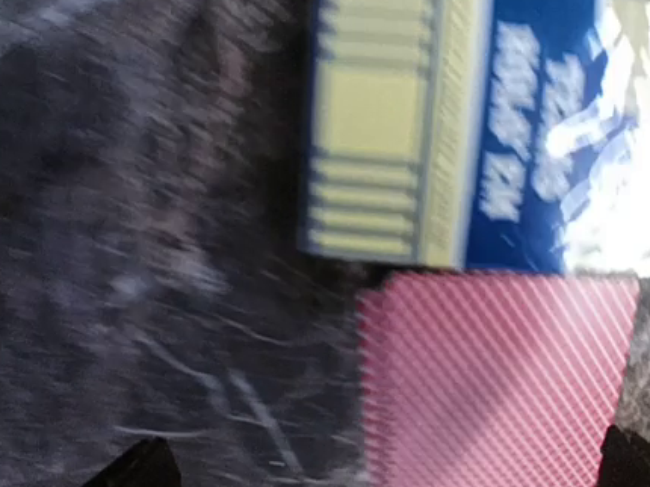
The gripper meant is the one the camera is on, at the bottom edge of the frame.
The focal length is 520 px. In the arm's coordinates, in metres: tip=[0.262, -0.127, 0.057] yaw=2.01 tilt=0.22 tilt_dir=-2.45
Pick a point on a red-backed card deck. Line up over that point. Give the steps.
Red-backed card deck: at (495, 369)
Where the gripper would land: (394, 374)
Error right in the picture: about 0.026 m
Error up in the picture: about 0.002 m
Picture right, in the arm's axes = (cos(yaw), sin(yaw)) = (cos(2.01), sin(2.01)) = (-0.425, 0.905)
Picture up, in the arm's axes = (-sin(yaw), cos(yaw)) = (-0.905, -0.425)
Move = error right * picture right + error up * picture up = 0.026 * (-0.425, 0.905) + 0.002 * (-0.905, -0.425) = (-0.013, 0.023) m
Target = tip + move = (0.262, -0.127) + (-0.013, 0.023) = (0.249, -0.104) m
Length of the move = sqrt((-0.013)^2 + 0.023^2) = 0.026 m
Lined up before the move (within 0.02 m)? 0.026 >= 0.02, so no
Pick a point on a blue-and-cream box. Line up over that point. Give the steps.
Blue-and-cream box: at (511, 120)
Where the gripper would land: (394, 374)
Error right in the picture: about 0.025 m
Error up in the picture: about 0.065 m
Picture right, in the arm's axes = (cos(yaw), sin(yaw)) = (cos(2.01), sin(2.01)) = (-0.425, 0.905)
Picture up, in the arm's axes = (-sin(yaw), cos(yaw)) = (-0.905, -0.425)
Move = error right * picture right + error up * picture up = 0.025 * (-0.425, 0.905) + 0.065 * (-0.905, -0.425) = (-0.069, -0.005) m
Target = tip + move = (0.262, -0.127) + (-0.069, -0.005) = (0.193, -0.132) m
Length of the move = sqrt((-0.069)^2 + (-0.005)^2) = 0.069 m
Lined up before the move (within 0.02 m)? 0.069 >= 0.02, so no
